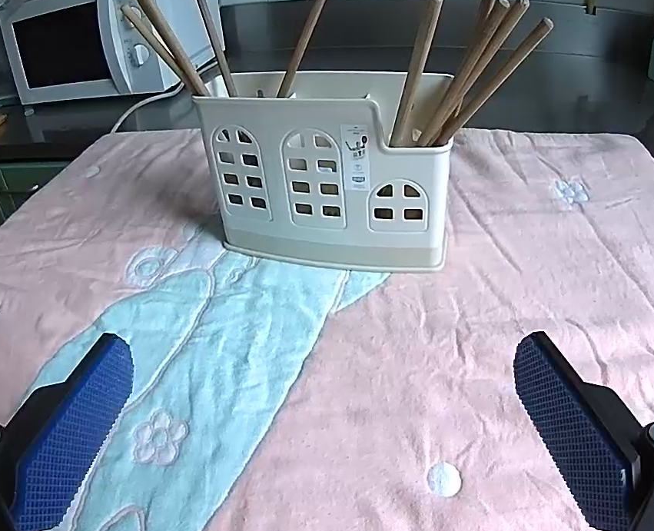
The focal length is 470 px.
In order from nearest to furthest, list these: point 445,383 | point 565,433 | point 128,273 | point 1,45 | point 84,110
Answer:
point 565,433 → point 445,383 → point 128,273 → point 84,110 → point 1,45

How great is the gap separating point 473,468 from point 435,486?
0.024 meters

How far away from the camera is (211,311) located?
0.357m

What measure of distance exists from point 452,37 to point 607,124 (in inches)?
19.70

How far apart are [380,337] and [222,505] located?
154 mm

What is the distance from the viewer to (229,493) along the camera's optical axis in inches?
9.58

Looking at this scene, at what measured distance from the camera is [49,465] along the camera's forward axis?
71 mm

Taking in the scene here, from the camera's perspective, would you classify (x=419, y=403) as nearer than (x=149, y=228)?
Yes

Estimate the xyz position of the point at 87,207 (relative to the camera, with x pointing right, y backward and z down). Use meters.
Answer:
(-0.276, -0.495, -0.061)

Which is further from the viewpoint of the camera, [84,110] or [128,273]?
[84,110]

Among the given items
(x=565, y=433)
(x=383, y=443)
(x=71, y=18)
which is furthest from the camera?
(x=71, y=18)

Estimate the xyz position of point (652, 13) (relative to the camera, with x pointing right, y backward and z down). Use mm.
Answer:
(787, -812, -568)

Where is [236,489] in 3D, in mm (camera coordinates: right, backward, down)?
(-50, -246, 129)

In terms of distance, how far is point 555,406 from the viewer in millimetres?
92

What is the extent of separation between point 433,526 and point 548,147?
465mm

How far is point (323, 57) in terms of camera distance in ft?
3.137

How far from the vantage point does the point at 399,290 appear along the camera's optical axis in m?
0.360

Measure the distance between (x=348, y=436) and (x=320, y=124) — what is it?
0.202 meters

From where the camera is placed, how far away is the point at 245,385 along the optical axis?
0.303 metres

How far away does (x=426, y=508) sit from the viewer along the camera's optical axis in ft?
0.747

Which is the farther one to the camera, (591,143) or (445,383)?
(591,143)

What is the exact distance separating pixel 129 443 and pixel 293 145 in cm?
23.3

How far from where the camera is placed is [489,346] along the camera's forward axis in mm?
304
